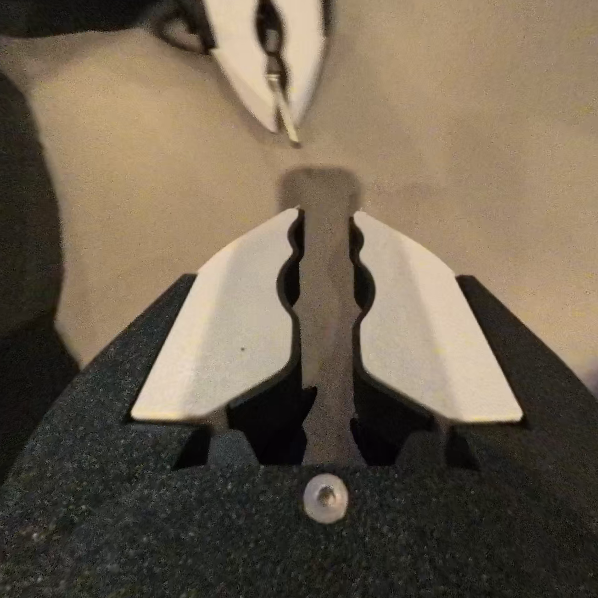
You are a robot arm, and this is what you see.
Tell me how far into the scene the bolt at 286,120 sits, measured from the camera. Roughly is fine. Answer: 201 millimetres
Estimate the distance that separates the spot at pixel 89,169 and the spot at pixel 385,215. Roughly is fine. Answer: 180 millimetres
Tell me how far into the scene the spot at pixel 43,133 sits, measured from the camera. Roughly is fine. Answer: 220 millimetres
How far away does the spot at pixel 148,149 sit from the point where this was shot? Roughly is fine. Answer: 221 millimetres
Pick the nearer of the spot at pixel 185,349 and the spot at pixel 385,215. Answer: the spot at pixel 185,349
